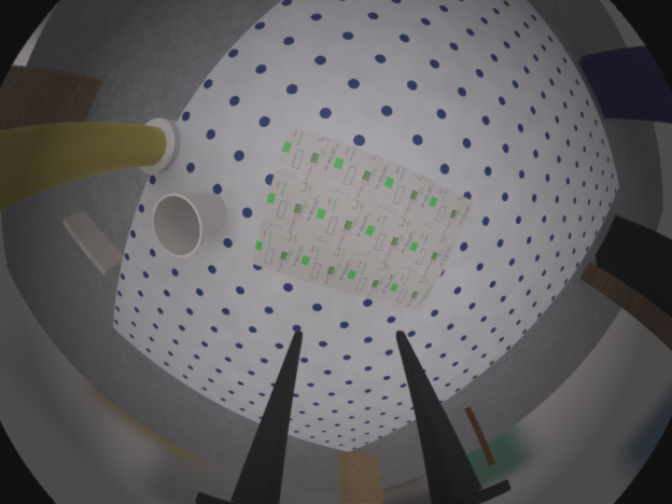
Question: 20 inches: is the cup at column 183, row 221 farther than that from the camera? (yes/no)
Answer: No

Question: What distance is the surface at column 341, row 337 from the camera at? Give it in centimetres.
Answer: Approx. 40 centimetres

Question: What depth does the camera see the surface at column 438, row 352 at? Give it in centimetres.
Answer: Approx. 43 centimetres

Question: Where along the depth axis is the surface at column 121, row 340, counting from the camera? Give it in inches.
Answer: Approx. 53 inches

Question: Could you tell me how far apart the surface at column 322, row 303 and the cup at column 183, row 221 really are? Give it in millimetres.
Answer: Approx. 250 millimetres

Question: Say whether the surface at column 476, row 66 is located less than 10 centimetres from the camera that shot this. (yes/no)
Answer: No

